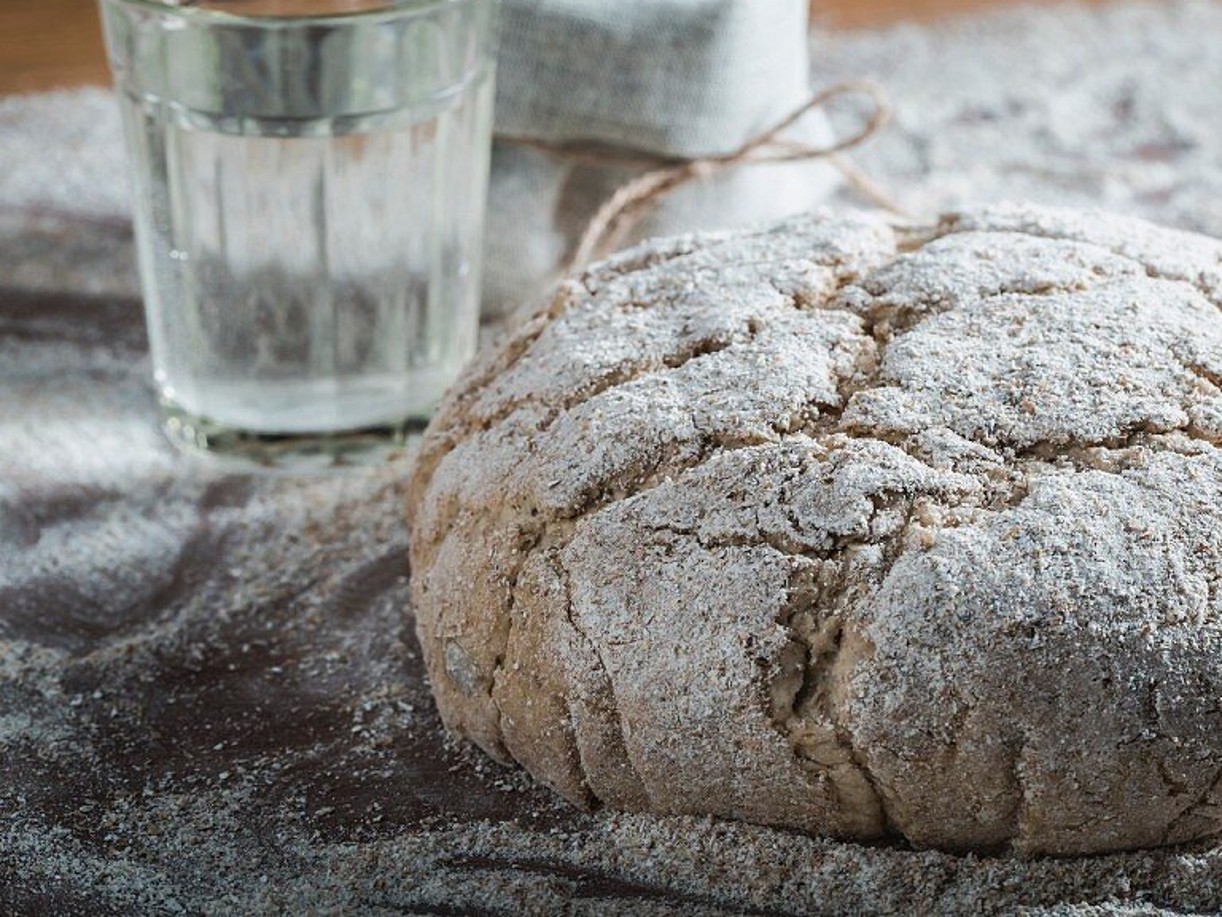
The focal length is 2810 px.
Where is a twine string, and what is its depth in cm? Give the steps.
Position in the image: (745, 153)
Endpoints: (578, 238), (890, 115)
Size in the image = sqrt((890 - 578)**2 + (238 - 115)**2) = 335 px
Physical size ~ 7.1 cm
Depth = focal length * physical size / size in the image = 2810 * 7.1 / 335 = 59.6 cm
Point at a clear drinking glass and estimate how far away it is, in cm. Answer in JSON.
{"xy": [304, 161], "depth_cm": 53.4}
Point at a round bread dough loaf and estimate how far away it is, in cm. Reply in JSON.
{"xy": [952, 534], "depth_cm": 44.5}
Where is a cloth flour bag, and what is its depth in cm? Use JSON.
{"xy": [640, 42], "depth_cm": 58.6}
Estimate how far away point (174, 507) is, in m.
0.540
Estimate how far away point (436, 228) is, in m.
0.550
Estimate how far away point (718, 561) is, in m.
0.450
